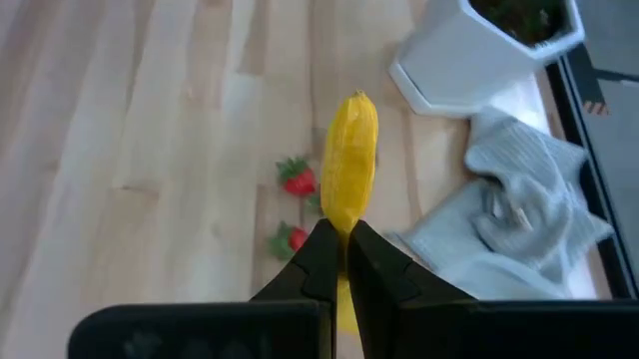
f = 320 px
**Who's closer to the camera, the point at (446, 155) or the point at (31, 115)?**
the point at (31, 115)

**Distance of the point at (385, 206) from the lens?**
13.6 inches

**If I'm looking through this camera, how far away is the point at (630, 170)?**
65.7 inches

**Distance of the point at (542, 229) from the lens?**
12.9 inches

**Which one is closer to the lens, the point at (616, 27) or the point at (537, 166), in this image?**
the point at (537, 166)

